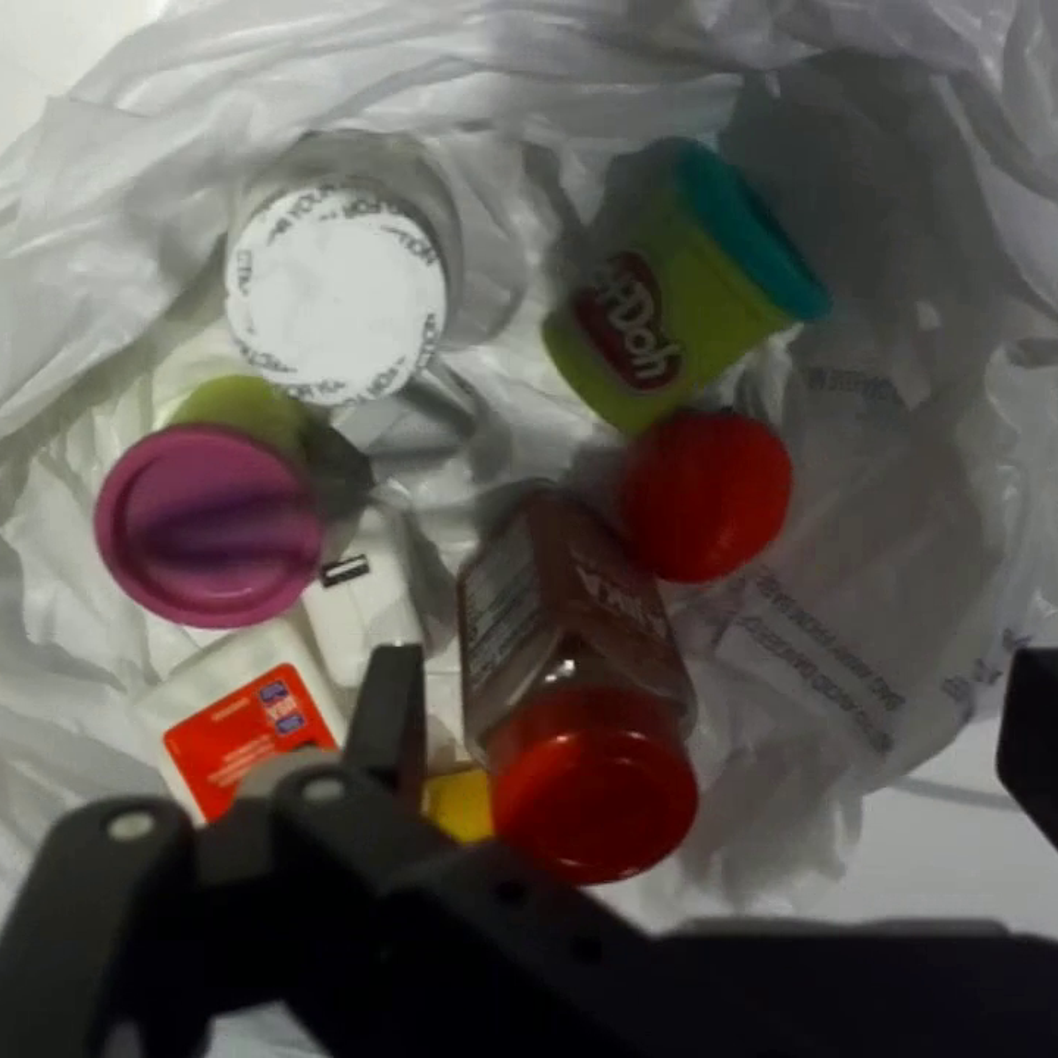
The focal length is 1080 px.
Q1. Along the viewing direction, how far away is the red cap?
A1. It's about 22.2 centimetres away.

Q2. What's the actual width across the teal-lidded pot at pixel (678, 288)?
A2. About 5.8 centimetres.

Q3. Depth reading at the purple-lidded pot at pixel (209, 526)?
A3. About 24.8 centimetres.

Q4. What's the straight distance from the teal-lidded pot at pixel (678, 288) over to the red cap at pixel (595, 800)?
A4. About 11.1 centimetres, straight-line.

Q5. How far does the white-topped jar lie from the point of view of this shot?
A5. That's 19.2 centimetres.

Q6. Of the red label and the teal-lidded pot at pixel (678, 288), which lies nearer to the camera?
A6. The teal-lidded pot, it seems.

